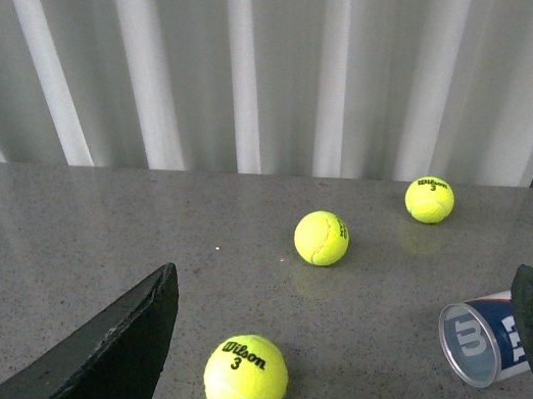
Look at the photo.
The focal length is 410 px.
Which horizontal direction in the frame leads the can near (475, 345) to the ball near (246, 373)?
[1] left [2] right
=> 1
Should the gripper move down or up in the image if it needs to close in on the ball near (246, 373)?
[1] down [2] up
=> 1
